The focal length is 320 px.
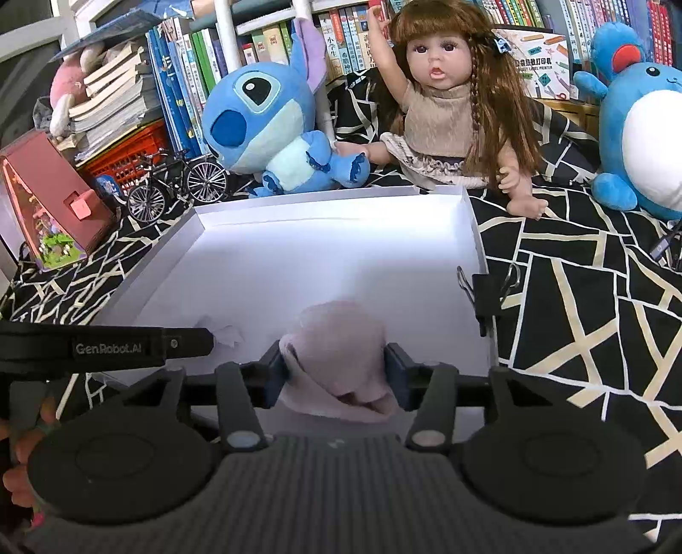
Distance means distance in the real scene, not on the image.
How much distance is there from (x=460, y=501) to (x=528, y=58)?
1.527 feet

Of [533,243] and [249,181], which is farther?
[249,181]

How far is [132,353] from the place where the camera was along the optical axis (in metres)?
0.125

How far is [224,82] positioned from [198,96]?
0.137 metres

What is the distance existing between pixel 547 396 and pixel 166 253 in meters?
0.344

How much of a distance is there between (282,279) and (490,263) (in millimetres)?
171

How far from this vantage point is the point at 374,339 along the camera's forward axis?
14.3 centimetres

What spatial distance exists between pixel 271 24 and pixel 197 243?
31.7cm

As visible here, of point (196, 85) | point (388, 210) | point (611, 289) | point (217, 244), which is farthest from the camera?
point (196, 85)

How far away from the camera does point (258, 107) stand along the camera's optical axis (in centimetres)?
28.9

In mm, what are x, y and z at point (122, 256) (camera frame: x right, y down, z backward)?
(-302, -23, -374)

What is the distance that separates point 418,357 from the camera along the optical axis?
18.1 cm

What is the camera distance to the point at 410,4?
0.227 meters

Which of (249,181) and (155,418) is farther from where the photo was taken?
(249,181)

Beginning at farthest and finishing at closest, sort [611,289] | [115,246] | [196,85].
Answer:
1. [115,246]
2. [196,85]
3. [611,289]

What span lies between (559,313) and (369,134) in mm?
327

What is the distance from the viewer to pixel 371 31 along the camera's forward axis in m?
0.261

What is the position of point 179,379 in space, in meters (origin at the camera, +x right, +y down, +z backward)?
(-0.048, 0.032, -0.084)

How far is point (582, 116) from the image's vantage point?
301 mm

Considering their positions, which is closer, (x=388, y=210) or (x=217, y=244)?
(x=388, y=210)

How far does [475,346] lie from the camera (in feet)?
0.573

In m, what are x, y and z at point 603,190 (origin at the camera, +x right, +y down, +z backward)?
(0.290, -0.090, -0.247)

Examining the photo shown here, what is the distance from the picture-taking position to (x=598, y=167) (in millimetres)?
283
